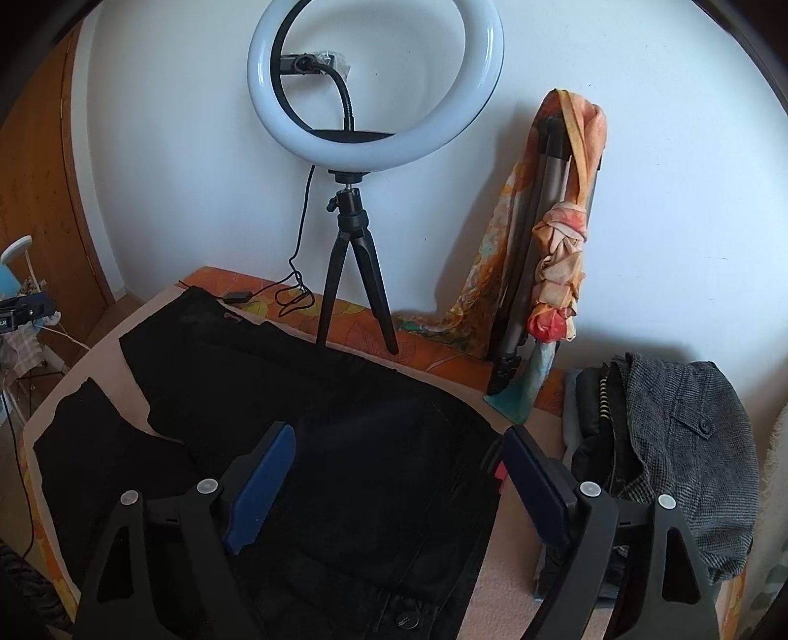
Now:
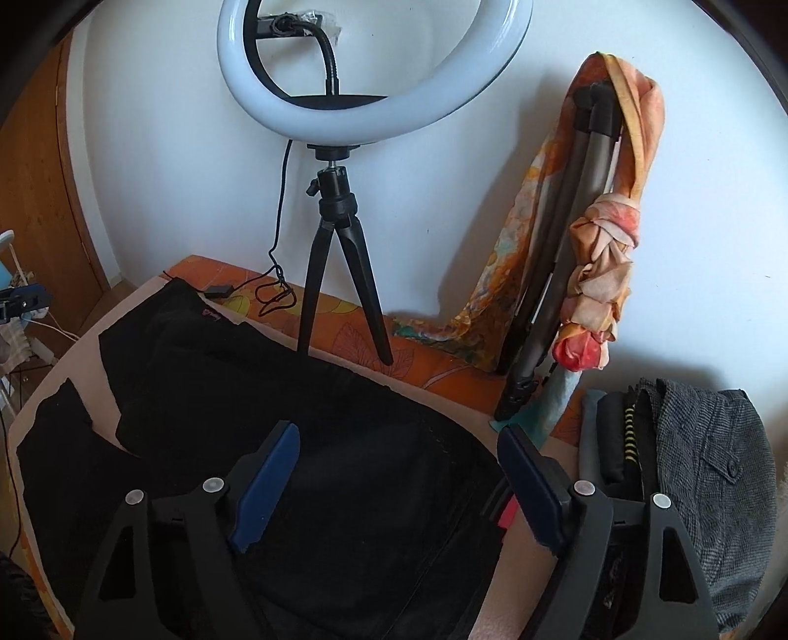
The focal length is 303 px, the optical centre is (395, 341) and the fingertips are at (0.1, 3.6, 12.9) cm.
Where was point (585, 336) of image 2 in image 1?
[552, 312]
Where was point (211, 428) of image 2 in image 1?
[241, 409]
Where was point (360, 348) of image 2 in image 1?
[369, 341]
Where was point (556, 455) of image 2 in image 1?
[543, 424]
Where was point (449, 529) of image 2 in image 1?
[453, 482]
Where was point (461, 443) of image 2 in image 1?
[460, 413]
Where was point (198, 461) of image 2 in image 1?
[226, 440]
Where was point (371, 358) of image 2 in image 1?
[379, 349]
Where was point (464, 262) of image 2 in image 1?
[455, 264]
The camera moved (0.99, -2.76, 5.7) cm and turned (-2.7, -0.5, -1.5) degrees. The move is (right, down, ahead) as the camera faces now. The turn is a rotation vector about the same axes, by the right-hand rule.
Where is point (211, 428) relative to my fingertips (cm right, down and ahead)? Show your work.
In image 1: (241, 409)
Lens distortion: too large to triangulate
Depth ≈ 22.9 cm
Right of the camera ≈ -16.7 cm
Down from the camera ≈ 7.9 cm
Offset = (right, down, depth) − fingertips = (-16.7, 7.9, 22.9) − (0.1, 3.6, 12.9) = (-16.8, 4.3, 10.0) cm
Between the fingers? no
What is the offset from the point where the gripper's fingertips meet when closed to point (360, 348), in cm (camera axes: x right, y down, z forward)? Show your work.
In image 1: (369, 341)
Lens distortion: small
With the camera's turn undone = (369, 341) rotated by (2.7, 0.5, 1.5) degrees = (372, 326)
Shift in y = 326 − 348 = -22 px
Pixels from centre = 326 − 341 = -15 px
Depth = (focal length × move down − pixels from centre × move ahead) ÷ shift = (303 × (-2.76) − (-15) × 5.7) ÷ (-22) = (-836.28 − (-85.5)) ÷ (-22) = -750.78 ÷ (-22) = 34.1 cm
Right of the camera = (x − centre x) × depth ÷ focal length = (360 − 395) × 34.1 ÷ 303 = -3.9 cm
Down from the camera = (y − centre y) × depth ÷ focal length = (348 − 341) × 34.1 ÷ 303 = 0.8 cm
Offset = (right, down, depth) − fingertips = (-3.9, 0.8, 34.1) − (0.1, 3.6, 12.9) = (-4.0, -2.8, 21.2) cm
Between the fingers? no
